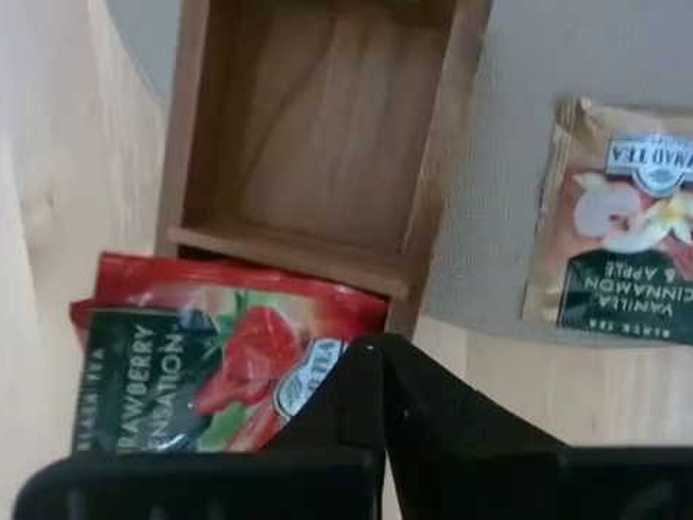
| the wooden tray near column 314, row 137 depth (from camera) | 0.16 metres. |
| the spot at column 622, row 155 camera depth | 0.15 metres. |
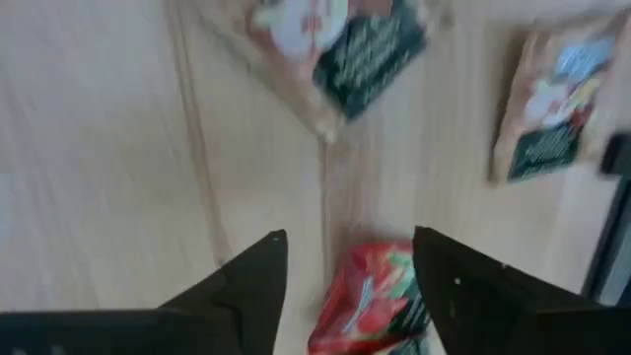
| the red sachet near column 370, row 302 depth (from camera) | 0.17 metres. |
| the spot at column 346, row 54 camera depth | 0.11 metres. |
